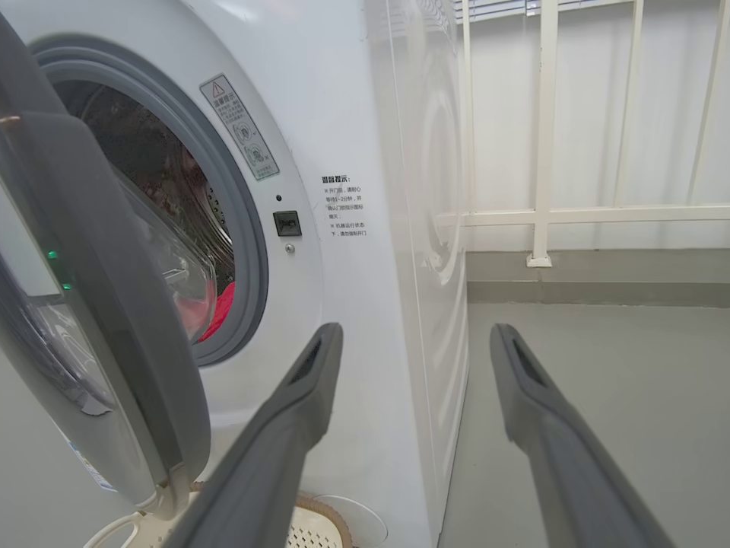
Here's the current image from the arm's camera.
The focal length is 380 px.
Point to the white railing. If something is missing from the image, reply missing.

647,213

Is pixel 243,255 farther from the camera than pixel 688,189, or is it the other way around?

Pixel 688,189.

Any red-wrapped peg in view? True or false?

False.

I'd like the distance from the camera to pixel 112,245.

Approximately 18.1 centimetres.

